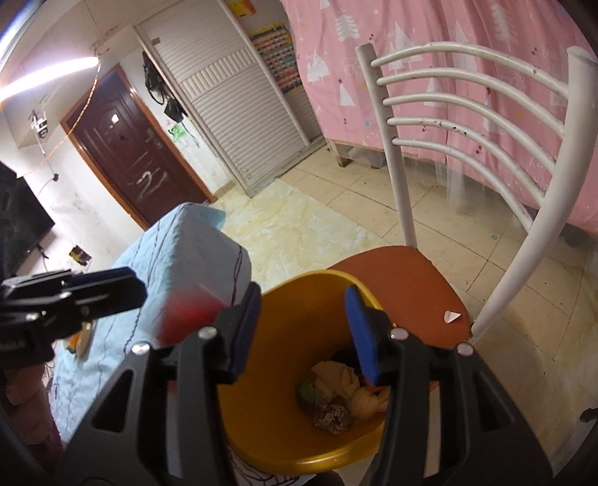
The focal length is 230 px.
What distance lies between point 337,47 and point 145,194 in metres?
2.319

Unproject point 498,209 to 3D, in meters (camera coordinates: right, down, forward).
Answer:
(0.921, -0.123, 0.786)

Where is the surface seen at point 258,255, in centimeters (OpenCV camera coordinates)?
(-28.3, 12.8, 144.2)

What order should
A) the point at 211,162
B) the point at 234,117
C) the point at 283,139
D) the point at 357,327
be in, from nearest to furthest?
the point at 357,327 → the point at 234,117 → the point at 283,139 → the point at 211,162

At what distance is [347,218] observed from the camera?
1.308m

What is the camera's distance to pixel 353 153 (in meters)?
1.596

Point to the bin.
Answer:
[292,456]

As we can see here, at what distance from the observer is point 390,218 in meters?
1.154

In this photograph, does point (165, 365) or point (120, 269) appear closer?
point (165, 365)

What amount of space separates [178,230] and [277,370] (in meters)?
0.270

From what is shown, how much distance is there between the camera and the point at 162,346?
0.153 metres

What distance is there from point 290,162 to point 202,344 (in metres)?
2.146

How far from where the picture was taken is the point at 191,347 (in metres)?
0.064

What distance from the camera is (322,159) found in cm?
195.8

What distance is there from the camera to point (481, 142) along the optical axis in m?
0.182

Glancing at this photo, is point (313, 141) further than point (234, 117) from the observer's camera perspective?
Yes

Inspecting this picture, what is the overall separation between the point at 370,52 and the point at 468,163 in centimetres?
22.8

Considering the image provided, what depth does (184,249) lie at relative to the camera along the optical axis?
28.0cm
